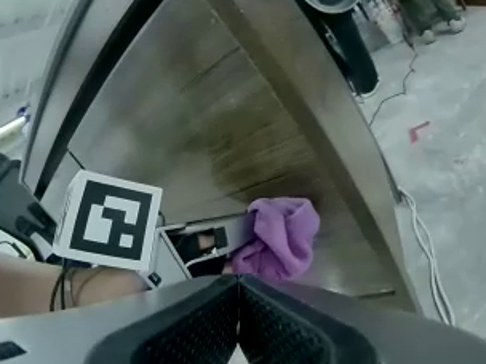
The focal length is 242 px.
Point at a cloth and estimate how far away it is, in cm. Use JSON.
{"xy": [277, 238], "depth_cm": 23.0}
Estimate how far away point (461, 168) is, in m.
0.57
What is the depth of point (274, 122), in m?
0.22
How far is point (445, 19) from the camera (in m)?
1.33
